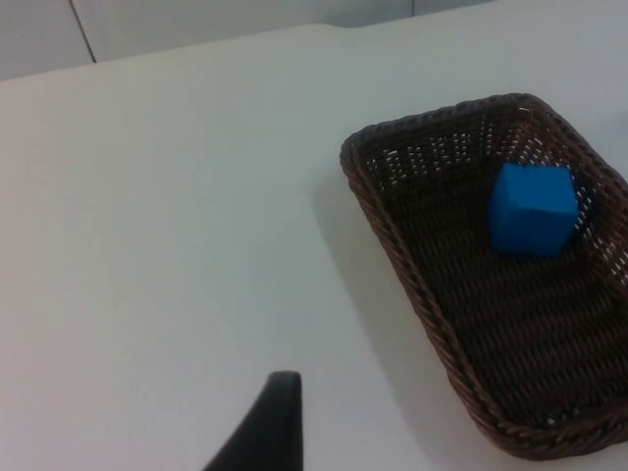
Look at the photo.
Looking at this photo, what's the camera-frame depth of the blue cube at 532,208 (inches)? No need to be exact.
18 inches
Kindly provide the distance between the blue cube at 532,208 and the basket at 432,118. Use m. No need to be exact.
0.12 metres
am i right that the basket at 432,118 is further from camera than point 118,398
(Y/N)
Y
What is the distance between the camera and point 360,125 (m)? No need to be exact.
0.62 metres
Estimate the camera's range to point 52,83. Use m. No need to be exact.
0.69 metres
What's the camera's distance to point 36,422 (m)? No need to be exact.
0.42 metres
